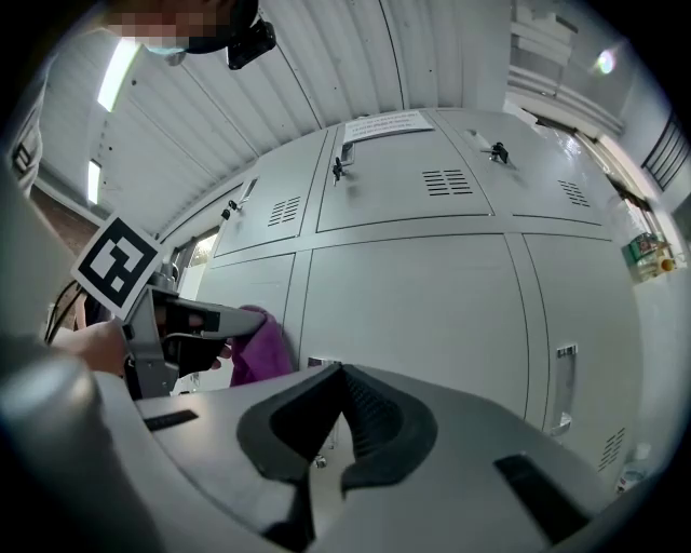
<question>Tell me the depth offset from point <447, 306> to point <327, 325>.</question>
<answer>Around 0.033 meters.</answer>
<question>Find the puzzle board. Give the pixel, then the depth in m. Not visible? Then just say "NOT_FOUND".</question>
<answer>NOT_FOUND</answer>
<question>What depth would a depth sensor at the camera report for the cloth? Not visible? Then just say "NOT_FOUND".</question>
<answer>Around 0.156 meters.</answer>
